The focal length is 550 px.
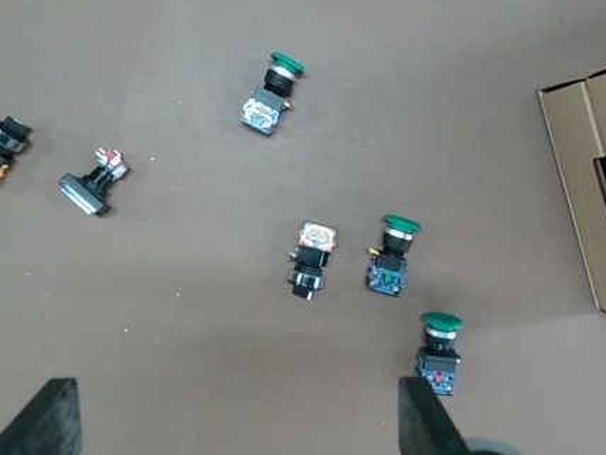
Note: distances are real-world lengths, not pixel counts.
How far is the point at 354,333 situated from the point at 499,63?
32.5 cm

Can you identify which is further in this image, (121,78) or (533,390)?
(533,390)

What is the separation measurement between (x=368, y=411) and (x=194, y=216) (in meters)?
0.280

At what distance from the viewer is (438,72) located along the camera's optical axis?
57.8 cm

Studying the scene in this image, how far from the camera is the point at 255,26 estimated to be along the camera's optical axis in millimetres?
566

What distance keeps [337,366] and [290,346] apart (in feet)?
0.178

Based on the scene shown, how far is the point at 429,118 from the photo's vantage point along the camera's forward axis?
22.88 inches

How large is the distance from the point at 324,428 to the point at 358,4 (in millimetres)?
452

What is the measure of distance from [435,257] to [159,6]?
395 millimetres

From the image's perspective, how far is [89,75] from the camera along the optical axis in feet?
1.840

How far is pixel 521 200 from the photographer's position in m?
0.592

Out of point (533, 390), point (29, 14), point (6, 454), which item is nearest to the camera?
point (6, 454)

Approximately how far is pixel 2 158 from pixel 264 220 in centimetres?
27.7

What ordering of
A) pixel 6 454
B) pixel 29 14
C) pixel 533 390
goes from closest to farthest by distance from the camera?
pixel 6 454 < pixel 29 14 < pixel 533 390

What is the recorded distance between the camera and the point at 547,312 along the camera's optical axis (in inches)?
23.68

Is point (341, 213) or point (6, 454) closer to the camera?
point (6, 454)

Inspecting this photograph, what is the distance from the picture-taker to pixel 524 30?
57.9 centimetres

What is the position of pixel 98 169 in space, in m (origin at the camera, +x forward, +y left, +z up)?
(0.552, 0.211, 0.060)

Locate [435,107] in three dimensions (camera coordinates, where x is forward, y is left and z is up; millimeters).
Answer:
(581, -140, 128)

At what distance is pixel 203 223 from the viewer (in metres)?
0.577

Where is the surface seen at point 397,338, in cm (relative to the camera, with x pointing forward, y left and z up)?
(59.6, -9.9, -11.7)

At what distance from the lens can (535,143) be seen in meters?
0.588

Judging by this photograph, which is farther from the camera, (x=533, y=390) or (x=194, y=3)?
(x=533, y=390)
